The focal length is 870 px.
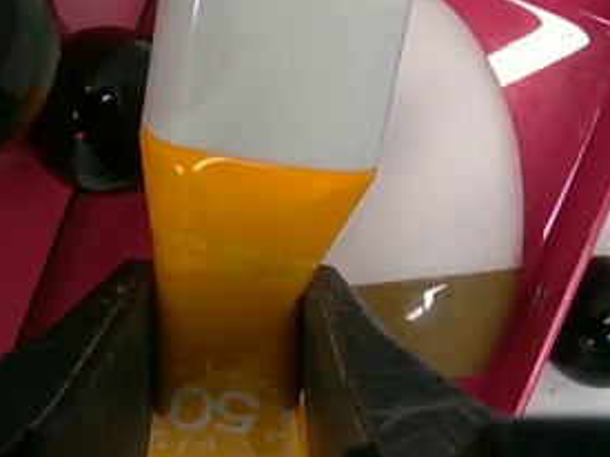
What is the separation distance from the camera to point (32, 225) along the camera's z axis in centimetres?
16.7

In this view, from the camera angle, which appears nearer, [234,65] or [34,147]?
[234,65]

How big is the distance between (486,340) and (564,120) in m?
0.06

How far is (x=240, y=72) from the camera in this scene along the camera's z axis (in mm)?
116

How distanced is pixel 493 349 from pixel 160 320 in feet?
0.33

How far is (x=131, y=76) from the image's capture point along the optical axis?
0.15 meters

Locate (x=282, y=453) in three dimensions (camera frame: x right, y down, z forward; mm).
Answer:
(-4, 38, 149)

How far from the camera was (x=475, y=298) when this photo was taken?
0.20 meters

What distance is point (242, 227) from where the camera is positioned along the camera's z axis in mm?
125

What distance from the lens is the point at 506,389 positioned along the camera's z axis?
0.19m

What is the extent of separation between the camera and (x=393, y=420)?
0.269ft

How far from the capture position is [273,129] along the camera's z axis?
11.9 centimetres

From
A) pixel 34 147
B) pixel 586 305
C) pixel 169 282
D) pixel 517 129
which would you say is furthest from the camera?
pixel 517 129

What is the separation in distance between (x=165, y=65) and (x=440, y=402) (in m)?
0.06

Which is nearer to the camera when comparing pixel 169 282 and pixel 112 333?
pixel 112 333

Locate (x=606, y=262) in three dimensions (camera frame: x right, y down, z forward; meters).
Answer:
(0.068, 0.008, 0.202)

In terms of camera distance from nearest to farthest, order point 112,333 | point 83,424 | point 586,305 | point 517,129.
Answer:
point 83,424 < point 112,333 < point 586,305 < point 517,129

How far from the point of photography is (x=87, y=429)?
0.289 ft

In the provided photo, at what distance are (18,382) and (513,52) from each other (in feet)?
0.56

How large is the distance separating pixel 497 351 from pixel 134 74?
11.4 centimetres

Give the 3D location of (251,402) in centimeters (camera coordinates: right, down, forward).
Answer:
(-0.9, 2.8, 14.3)

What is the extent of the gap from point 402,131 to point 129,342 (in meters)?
0.11

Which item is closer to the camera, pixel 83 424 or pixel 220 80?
pixel 83 424
